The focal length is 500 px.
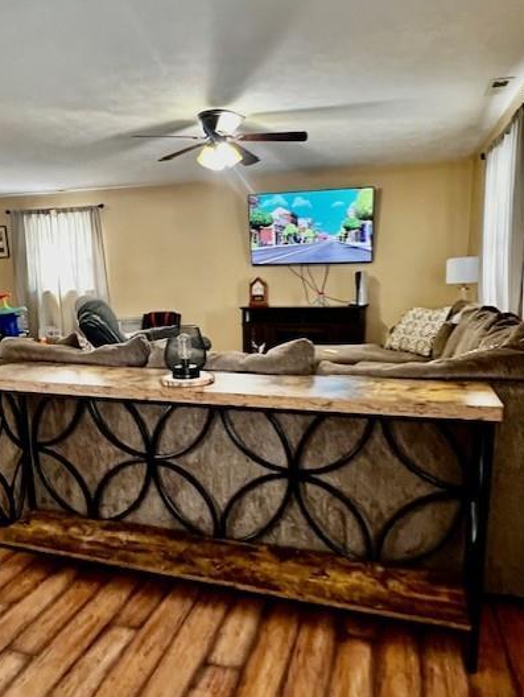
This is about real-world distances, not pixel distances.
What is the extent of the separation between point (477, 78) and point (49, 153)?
3.65 m

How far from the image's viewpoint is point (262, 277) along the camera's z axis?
6.22m

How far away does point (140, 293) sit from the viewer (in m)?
6.62

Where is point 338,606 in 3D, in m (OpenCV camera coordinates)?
(0.25, 0.86, 1.63)

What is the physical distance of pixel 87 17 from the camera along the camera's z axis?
7.69 ft

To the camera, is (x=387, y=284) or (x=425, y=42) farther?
(x=387, y=284)

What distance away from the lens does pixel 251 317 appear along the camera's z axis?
591 centimetres

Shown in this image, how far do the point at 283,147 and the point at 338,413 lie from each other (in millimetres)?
3832

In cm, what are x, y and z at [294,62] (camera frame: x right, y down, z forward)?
(18, -162, 293)

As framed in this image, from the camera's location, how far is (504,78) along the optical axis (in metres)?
3.27

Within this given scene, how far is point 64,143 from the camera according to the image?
4.38 m

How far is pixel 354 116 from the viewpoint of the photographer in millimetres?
3940

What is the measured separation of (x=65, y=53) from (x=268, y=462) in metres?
2.38

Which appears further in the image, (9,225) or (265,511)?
(9,225)

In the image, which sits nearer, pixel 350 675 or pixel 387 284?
pixel 350 675

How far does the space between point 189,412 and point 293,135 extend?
2.28 m

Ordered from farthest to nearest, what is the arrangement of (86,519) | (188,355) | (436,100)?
1. (436,100)
2. (86,519)
3. (188,355)

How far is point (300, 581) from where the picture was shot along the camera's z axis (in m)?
1.71

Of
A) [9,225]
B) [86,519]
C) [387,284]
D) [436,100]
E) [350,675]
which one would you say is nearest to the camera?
[350,675]

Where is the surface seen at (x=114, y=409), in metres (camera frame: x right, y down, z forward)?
(-0.62, 0.26, 2.08)

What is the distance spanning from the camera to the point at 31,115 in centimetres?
364

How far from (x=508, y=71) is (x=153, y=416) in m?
2.98

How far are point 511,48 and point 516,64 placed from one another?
0.25 metres
